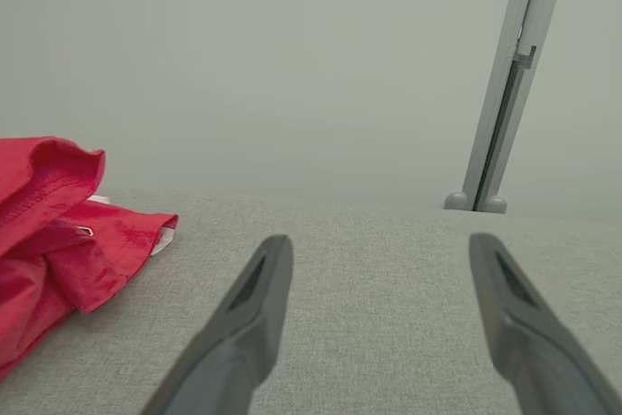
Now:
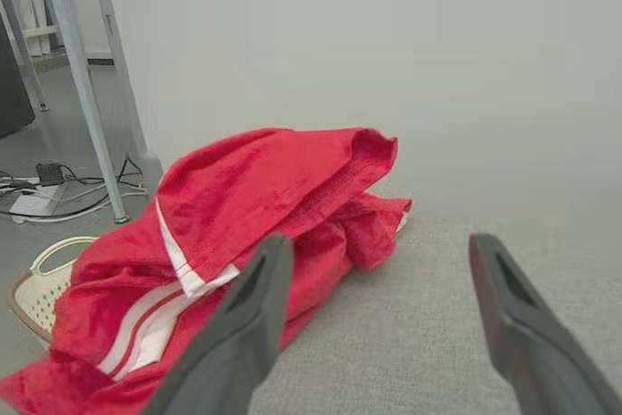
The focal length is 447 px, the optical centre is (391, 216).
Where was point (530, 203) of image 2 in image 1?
[322, 214]
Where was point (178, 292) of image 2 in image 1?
out of view
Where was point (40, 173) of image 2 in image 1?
out of view
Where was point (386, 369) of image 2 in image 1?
out of view
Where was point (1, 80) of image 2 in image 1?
out of view
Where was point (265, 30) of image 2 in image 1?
out of view
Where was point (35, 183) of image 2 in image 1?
out of view
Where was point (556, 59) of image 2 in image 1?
[372, 59]
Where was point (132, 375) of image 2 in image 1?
out of view
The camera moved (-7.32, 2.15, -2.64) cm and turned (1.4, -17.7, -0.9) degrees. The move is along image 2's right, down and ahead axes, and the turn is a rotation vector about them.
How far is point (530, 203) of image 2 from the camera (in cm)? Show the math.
Match in image 1: (322, 214)
Lens distortion: small
Corrected for the turn = (322, 214) rotated by (-1.4, 17.7, 0.9) degrees = (461, 225)
Shift in x = 461 - 530 = -69 px
Pixels from centre = 461 - 391 = 70 px
Depth = (focal length * move right - pixels from centre * move ahead) / shift = (447 * (-7.32) - 70 * (-2.64)) / (-69) = (-3272.04 - (-184.8)) / (-69) = -3087.24 / (-69) = 44.7 cm
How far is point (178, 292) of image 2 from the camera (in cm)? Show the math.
Match in image 1: out of view, so can't triangulate
Estimated depth ≈ 27.1 cm
